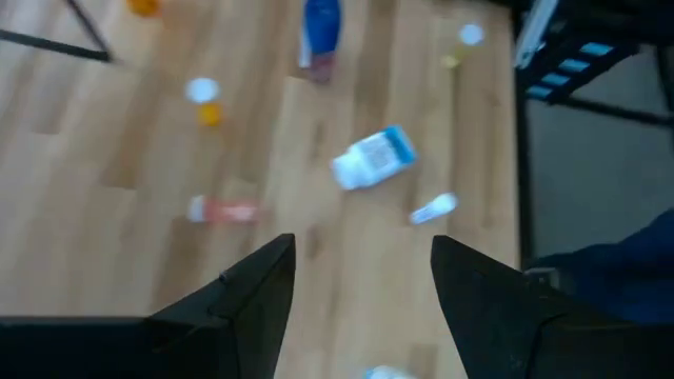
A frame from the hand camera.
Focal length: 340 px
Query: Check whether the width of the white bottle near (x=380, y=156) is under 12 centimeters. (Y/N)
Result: Y
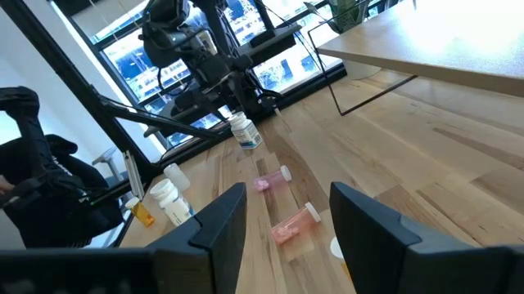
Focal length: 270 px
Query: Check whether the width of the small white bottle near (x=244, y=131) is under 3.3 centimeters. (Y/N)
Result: N
